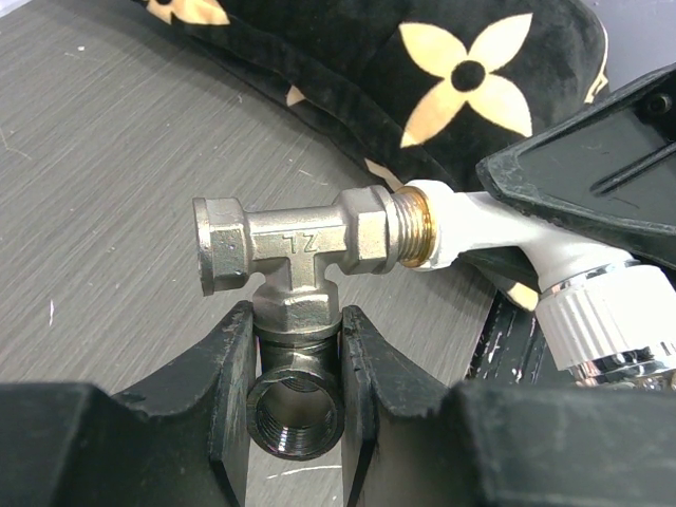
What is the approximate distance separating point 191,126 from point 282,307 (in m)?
0.478

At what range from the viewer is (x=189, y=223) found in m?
0.479

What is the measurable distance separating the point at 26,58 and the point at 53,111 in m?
0.092

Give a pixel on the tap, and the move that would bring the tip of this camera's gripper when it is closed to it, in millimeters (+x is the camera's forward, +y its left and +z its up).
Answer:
(531, 248), offset (-2, -75, 20)

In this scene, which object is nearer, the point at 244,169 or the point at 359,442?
the point at 359,442

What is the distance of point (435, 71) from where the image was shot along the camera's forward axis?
473mm

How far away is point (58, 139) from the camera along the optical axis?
18.98 inches

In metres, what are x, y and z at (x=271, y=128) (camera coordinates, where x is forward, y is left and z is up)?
(0.573, 0.084, 0.158)

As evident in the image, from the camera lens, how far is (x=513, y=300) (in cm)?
49.5

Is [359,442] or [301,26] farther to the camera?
[301,26]

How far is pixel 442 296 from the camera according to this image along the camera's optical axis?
52.3cm

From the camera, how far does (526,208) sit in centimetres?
13.6

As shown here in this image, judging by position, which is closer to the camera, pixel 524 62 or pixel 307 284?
pixel 307 284

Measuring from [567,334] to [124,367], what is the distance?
14.60 inches

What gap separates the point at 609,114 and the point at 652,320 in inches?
2.65

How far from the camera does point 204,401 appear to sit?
0.069m

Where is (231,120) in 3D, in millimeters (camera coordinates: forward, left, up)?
(561, 133, 165)

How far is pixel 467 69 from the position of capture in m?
0.470
